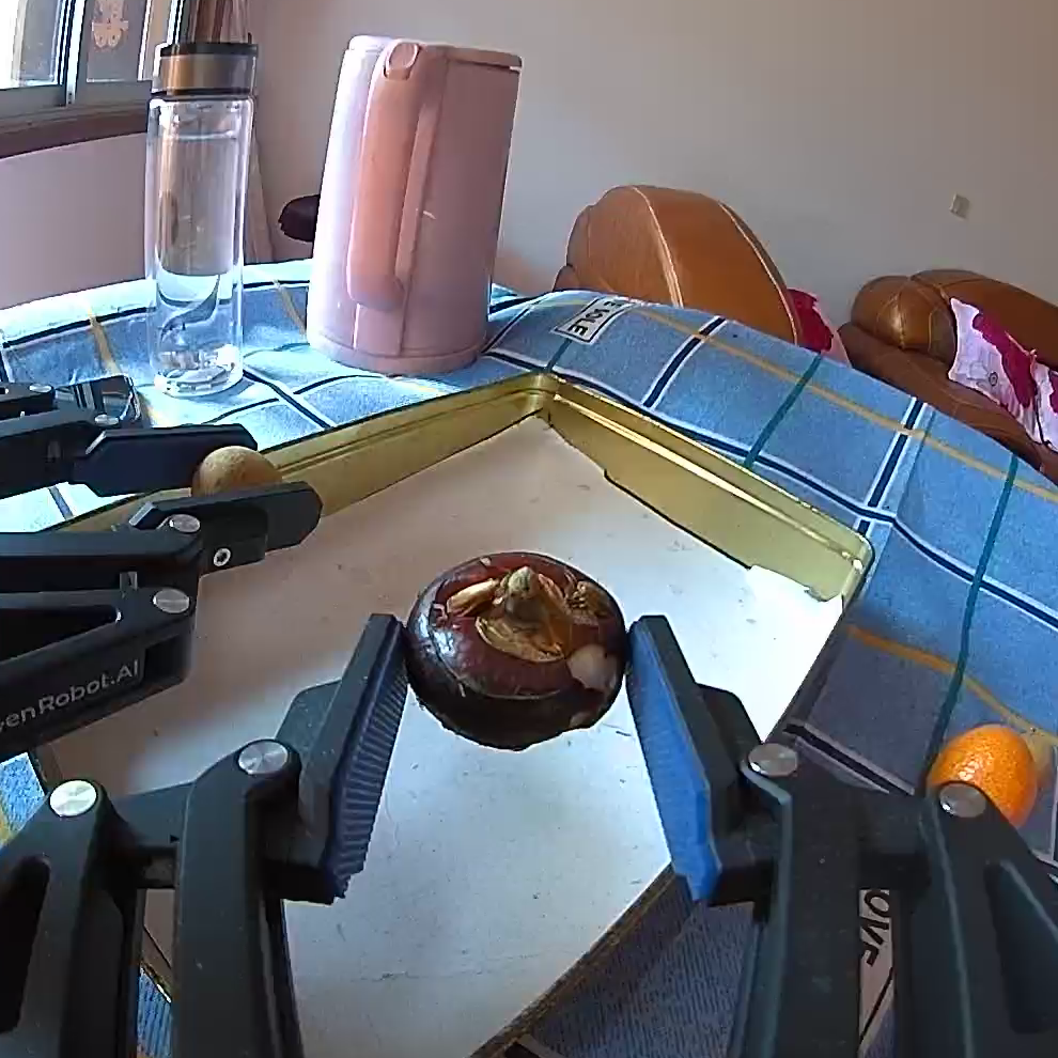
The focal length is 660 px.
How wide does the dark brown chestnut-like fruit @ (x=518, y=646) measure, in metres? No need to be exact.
0.04

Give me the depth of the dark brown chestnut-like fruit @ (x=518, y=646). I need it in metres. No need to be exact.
0.11

